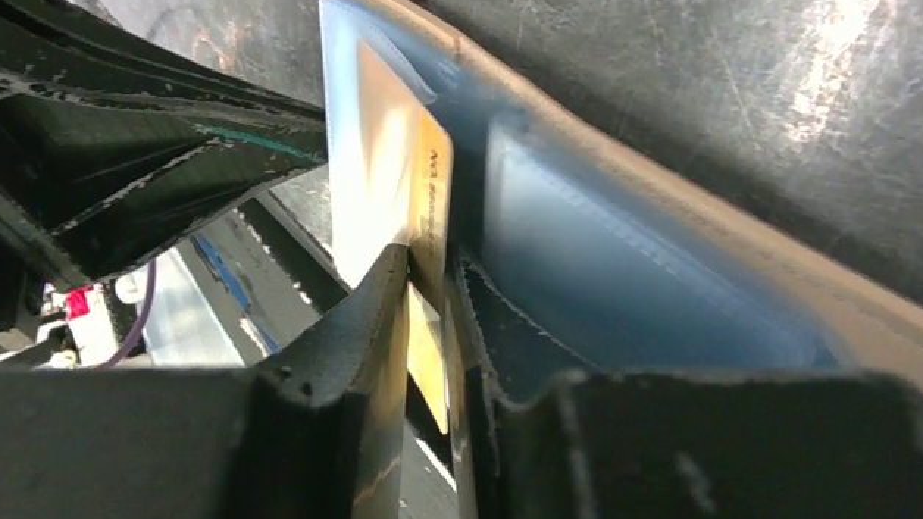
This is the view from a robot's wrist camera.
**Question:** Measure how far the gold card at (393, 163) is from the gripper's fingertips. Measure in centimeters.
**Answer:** around 2.3 centimeters

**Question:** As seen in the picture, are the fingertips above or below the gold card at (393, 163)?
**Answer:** below

